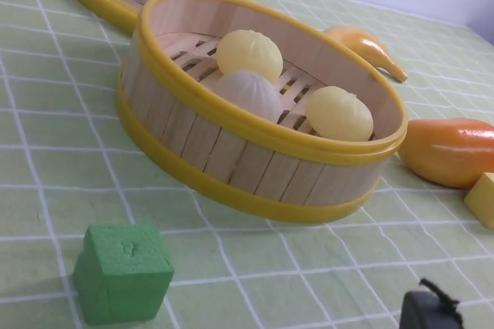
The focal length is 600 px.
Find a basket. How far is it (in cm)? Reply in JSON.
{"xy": [293, 176], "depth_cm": 38.4}
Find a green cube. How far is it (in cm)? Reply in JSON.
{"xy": [124, 268], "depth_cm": 27.2}
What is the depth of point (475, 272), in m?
0.449
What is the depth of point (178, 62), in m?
0.468
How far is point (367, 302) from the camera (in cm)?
37.2
